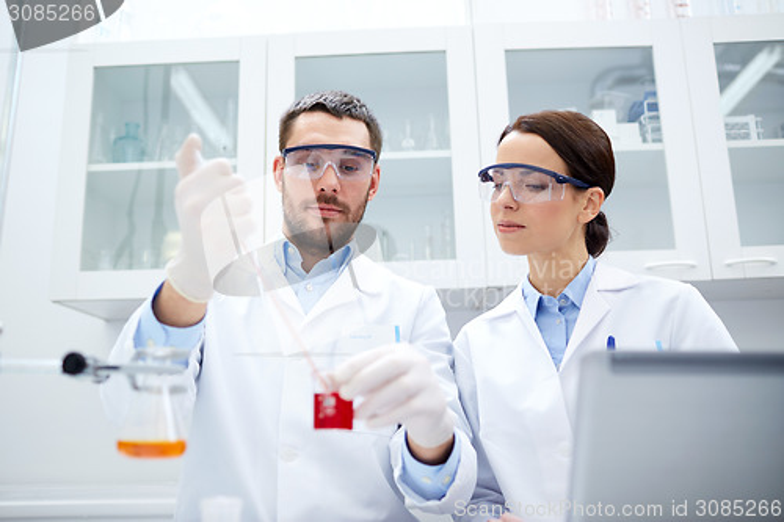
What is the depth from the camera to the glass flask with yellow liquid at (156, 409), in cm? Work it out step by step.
Edge pixels: (156, 347), (150, 458)
Real size across the line of sight ≈ 12.8 cm
Size in the image = √((156 - 150)² + (458 - 347)²) = 111 px
Focal length ≈ 600 px
Depth = focal length × real size / size in the image = 600 × 12.8 / 111 = 69.2 cm
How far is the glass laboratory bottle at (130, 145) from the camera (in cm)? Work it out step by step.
Edge pixels: (128, 122), (128, 162)
Real size across the line of sight ≈ 15.8 cm
Size in the image = 162 - 122 = 40 px
Depth = focal length × real size / size in the image = 600 × 15.8 / 40 = 237.0 cm
